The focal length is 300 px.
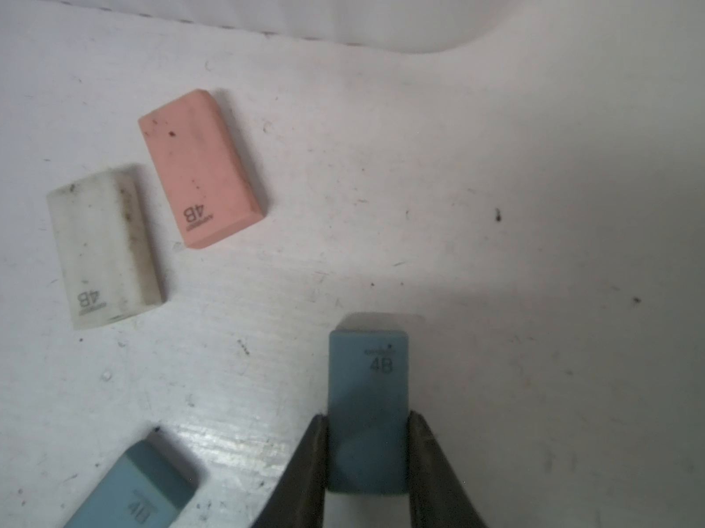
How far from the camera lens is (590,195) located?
0.098 m

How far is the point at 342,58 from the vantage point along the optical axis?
105mm

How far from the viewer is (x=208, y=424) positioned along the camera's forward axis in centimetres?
10.3

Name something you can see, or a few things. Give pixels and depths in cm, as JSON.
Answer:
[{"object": "dirty white eraser", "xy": [106, 247], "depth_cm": 9.8}, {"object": "blue eraser", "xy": [367, 379], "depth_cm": 9.1}, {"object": "pink eraser", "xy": [202, 168], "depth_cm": 9.7}]

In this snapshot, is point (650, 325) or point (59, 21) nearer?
point (650, 325)

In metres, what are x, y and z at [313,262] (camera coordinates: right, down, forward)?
(-0.013, 0.000, 0.103)

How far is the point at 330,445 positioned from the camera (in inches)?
3.53

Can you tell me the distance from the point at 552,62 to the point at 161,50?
141 millimetres

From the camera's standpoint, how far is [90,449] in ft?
0.344

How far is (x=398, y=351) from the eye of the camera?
92mm

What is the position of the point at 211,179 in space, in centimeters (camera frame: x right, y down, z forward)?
(-4.5, -2.6, 9.7)

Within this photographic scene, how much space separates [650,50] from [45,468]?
0.815 feet

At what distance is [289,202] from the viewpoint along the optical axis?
0.104 metres

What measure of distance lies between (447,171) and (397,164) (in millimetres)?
18

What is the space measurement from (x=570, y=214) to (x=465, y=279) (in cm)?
4.1

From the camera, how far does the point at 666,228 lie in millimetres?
95
